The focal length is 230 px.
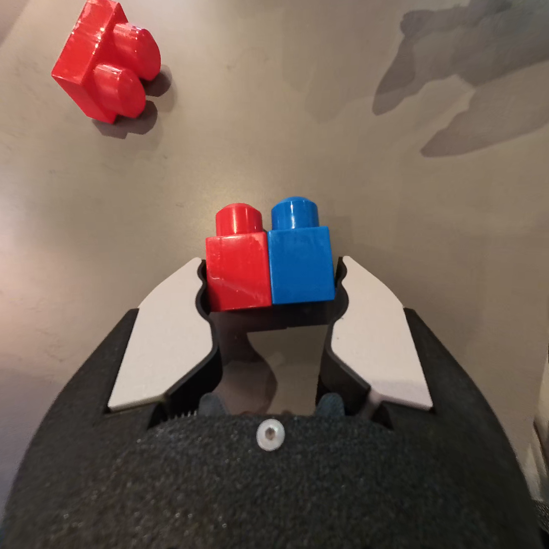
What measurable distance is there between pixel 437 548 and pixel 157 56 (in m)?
0.258

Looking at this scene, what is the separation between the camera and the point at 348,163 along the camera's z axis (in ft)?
0.510

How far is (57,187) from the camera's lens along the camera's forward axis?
0.529 feet

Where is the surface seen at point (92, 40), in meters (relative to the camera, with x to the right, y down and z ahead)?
(-0.111, -0.143, 0.141)

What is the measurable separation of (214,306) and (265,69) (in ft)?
0.587

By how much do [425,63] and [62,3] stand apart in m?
0.292

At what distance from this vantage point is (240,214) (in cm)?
12.1

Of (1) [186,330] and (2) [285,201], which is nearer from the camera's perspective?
(1) [186,330]

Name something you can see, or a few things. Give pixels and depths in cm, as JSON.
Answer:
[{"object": "larger red two-stud block", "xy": [107, 62], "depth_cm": 14.6}, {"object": "small blue block", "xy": [299, 267], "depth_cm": 11.3}, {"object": "small red block", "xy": [237, 270], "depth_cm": 11.3}]

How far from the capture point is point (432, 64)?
0.165 m

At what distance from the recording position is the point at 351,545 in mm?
36

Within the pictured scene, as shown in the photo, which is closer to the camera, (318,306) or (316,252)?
(316,252)

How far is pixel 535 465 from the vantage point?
0.174 meters

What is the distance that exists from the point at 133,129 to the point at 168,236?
8.7 centimetres

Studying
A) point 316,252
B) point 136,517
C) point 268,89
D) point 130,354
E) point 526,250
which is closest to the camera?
point 136,517

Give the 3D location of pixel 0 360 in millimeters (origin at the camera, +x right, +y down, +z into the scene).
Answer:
(-170, 53, 143)

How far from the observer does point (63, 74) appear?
13.7 cm

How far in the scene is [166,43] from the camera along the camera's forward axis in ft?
0.584
